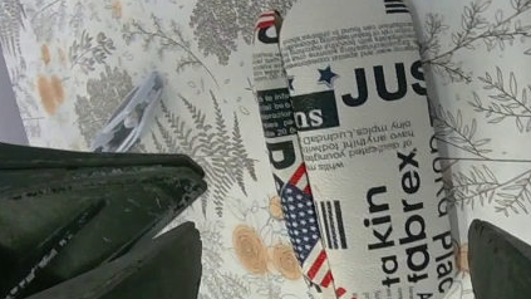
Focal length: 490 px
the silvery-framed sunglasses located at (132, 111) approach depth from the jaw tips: 19 cm
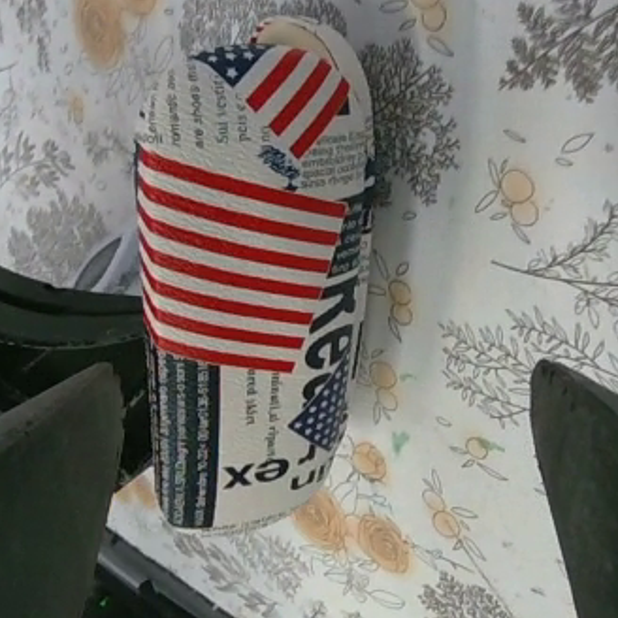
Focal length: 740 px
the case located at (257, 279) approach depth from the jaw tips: 5 cm
